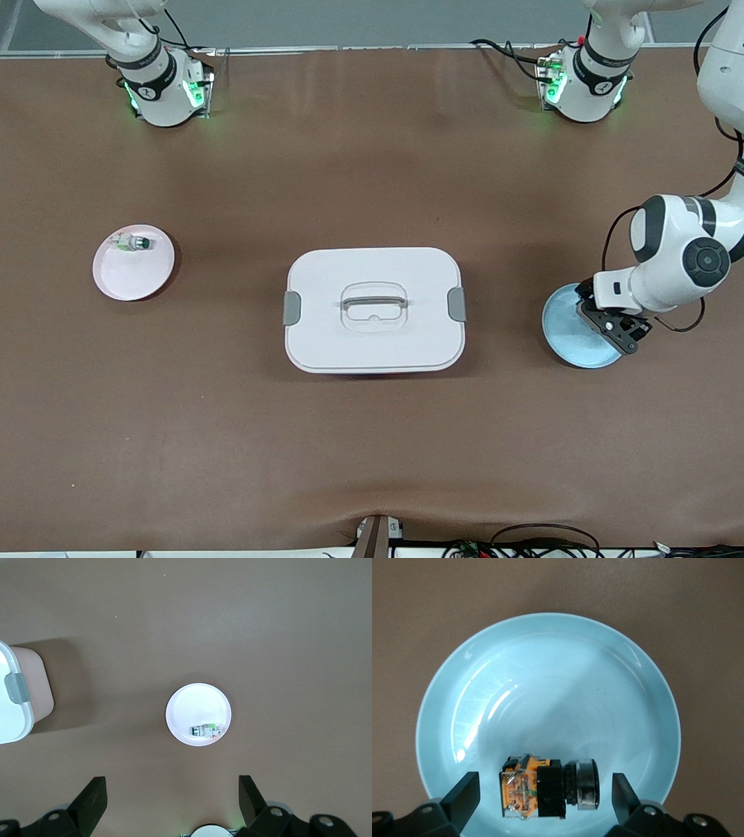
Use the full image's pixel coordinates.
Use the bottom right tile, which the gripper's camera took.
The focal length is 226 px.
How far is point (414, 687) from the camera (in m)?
0.169
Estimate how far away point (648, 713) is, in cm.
16.9
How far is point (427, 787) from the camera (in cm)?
15.6
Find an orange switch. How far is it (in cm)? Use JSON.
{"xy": [529, 792], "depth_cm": 15.1}
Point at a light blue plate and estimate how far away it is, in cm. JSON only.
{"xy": [547, 674], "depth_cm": 16.6}
